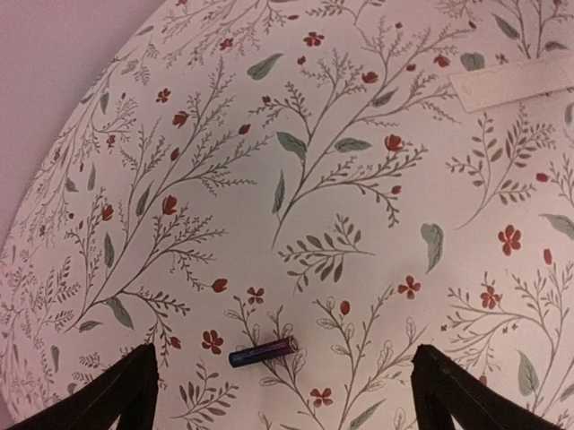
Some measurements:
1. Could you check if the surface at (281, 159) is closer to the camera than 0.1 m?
no
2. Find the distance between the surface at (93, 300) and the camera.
0.228 m
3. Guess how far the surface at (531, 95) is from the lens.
0.155 m
